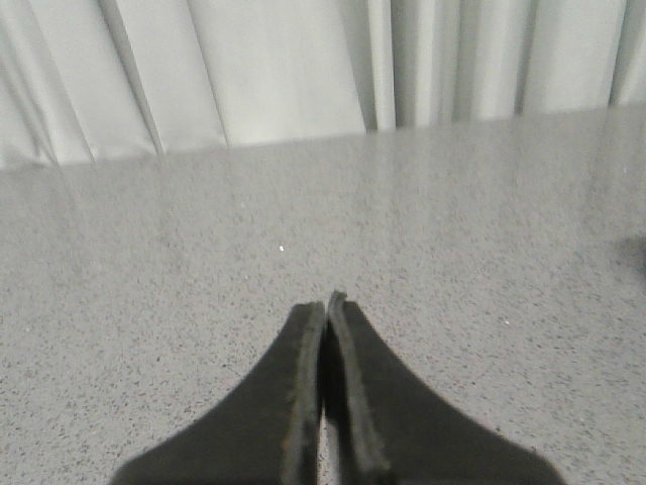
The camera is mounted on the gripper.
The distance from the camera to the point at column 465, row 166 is 58 centimeters.
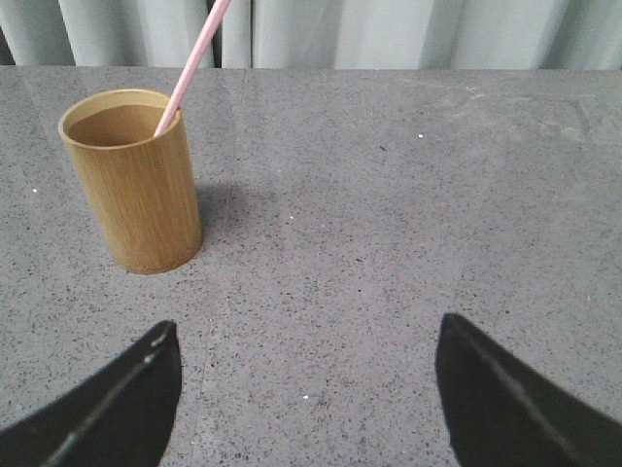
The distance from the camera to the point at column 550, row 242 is 44 centimeters.
